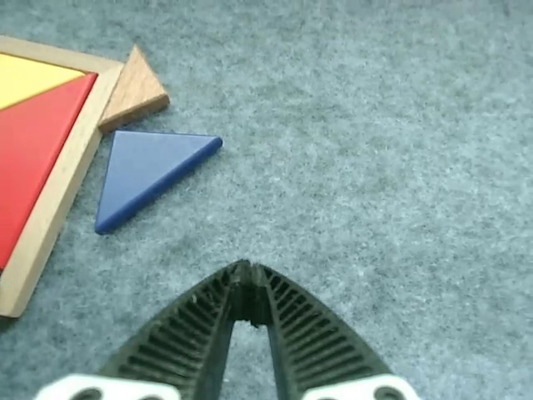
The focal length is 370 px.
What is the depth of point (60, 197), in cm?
15.5
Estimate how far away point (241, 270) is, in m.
0.118
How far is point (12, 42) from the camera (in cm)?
18.0
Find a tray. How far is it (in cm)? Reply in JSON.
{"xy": [51, 209], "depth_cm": 15.3}
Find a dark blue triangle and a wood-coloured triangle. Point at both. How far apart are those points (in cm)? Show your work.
Dark blue triangle: pixel (146, 170), depth ~ 16.0 cm
Wood-coloured triangle: pixel (132, 87), depth ~ 17.5 cm
Offset across the image ~ 4.1 cm
Depth offset = 17.5 - 16.0 = 1.5 cm
Total distance = sqrt(offset across the image**2 + depth offset**2) = sqrt(4.1**2 + 1.5**2) = 4.4 cm
